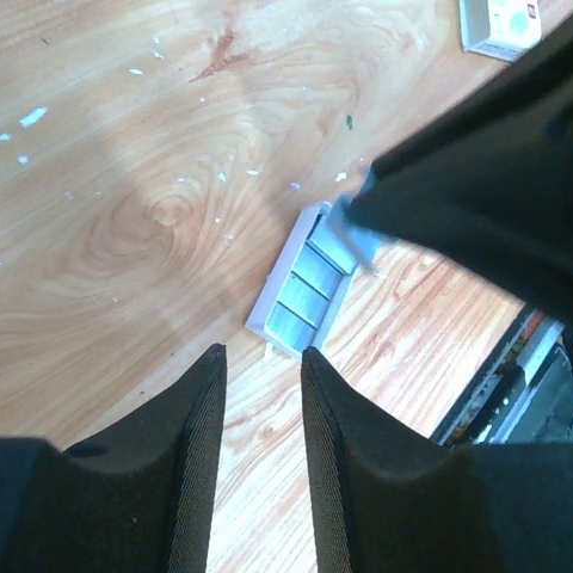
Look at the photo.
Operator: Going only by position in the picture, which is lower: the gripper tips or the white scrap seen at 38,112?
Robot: The gripper tips are lower in the picture.
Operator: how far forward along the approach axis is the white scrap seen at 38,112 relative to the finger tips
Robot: Still 5.6 cm.
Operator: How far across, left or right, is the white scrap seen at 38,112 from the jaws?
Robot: Roughly 6.8 cm to the left.
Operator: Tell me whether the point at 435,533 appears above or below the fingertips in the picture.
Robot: In the picture, the point at 435,533 is below the fingertips.
